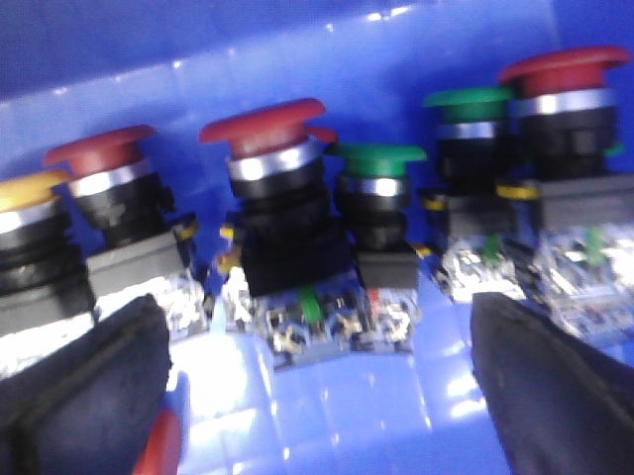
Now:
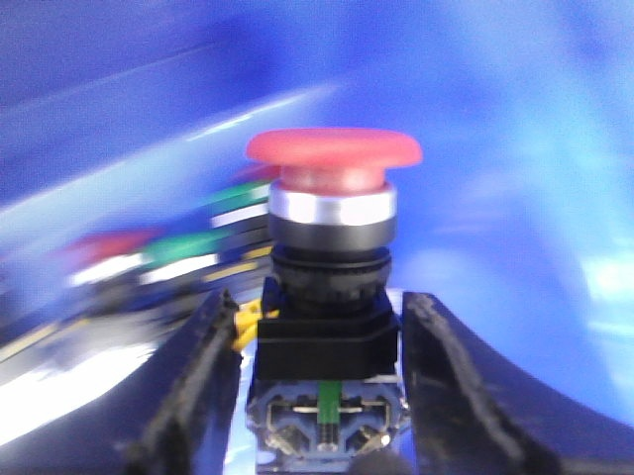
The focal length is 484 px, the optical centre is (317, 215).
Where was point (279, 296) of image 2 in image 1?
on the gripper
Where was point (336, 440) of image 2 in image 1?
moved
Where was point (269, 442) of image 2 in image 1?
moved
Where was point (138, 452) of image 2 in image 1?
on the gripper
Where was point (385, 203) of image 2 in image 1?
moved
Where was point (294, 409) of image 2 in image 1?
moved
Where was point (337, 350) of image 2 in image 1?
moved
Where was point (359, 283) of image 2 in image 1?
moved
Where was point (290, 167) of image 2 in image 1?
moved
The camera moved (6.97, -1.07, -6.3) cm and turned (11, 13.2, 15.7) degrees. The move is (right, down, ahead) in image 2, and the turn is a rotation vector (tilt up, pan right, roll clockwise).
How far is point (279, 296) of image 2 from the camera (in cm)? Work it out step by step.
Match in image 1: it moves with the camera, so can't triangulate
Depth ≈ 11.0 cm
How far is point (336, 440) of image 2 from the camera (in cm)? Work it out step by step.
Match in image 1: it moved, so can't triangulate
Depth ≈ 10.1 cm
